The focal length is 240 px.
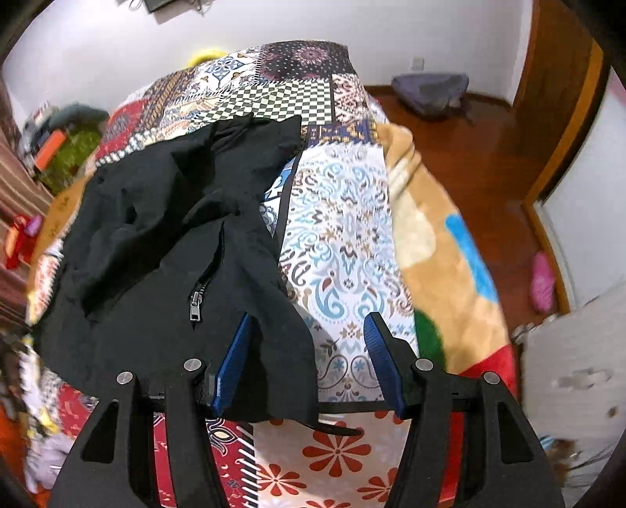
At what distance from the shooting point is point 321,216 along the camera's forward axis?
18.3cm

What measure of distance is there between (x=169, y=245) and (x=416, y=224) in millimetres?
231

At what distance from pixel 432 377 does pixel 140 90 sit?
3.105ft

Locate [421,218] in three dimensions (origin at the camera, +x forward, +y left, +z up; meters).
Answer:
(0.217, -0.115, 0.040)

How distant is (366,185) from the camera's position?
218 millimetres

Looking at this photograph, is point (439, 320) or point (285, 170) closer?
point (439, 320)

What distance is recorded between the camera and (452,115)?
1.016m

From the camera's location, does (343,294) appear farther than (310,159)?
No

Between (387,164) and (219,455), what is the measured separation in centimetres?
30.5

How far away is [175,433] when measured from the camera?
4.3 centimetres

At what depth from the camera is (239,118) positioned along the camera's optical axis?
1.075ft

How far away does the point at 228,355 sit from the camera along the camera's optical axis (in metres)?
0.079

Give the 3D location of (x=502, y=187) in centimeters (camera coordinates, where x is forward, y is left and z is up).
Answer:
(82.4, -93.6, 34.0)

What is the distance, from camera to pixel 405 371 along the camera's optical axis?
0.235 ft

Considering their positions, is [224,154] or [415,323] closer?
[415,323]

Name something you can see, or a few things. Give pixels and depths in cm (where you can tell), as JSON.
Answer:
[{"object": "garment", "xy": [164, 250], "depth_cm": 18.9}, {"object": "grey bag", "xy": [430, 90], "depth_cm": 90.6}, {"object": "pink slipper", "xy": [542, 285]}, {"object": "tan blanket", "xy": [438, 250], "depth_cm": 18.8}]

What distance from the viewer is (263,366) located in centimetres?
10.8

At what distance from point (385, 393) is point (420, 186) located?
235mm
